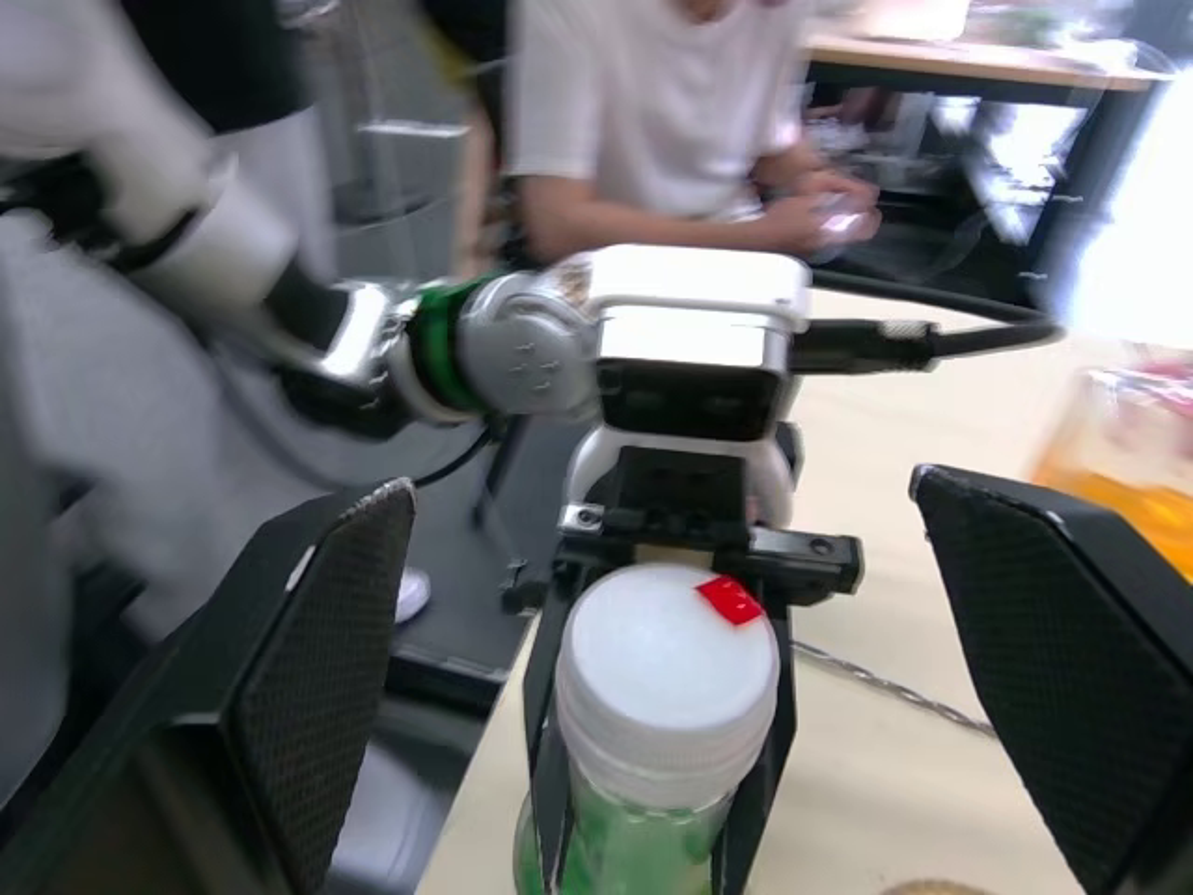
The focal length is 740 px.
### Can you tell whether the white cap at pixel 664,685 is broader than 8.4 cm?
No

